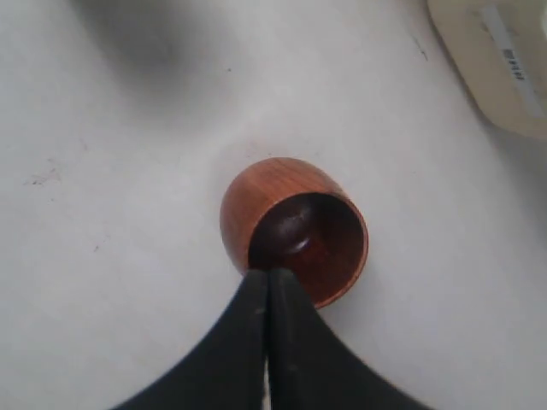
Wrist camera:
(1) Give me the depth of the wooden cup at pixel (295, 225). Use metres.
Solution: 0.267
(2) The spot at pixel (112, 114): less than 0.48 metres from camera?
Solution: Yes.
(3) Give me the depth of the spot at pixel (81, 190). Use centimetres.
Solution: 24.4
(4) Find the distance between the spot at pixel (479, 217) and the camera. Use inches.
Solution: 12.7
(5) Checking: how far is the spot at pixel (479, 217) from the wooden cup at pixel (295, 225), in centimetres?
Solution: 15.2
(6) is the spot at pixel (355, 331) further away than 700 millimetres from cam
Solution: No.
